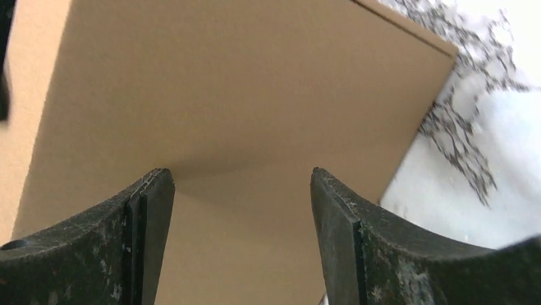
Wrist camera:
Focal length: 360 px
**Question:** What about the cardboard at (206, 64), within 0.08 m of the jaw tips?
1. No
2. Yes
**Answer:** 2

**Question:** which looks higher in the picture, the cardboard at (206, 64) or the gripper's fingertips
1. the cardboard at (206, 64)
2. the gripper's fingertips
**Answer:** 1

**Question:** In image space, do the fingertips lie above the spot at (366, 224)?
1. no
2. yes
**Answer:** 2

